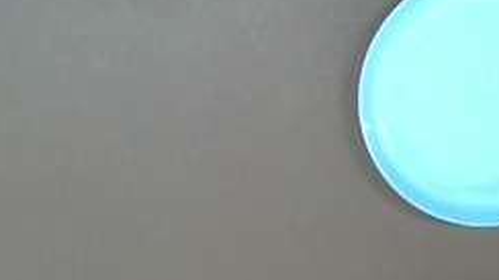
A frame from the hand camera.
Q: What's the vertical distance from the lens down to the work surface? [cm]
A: The camera is at 60.3 centimeters.
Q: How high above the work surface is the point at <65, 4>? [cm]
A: Its height is 0.0 centimeters.
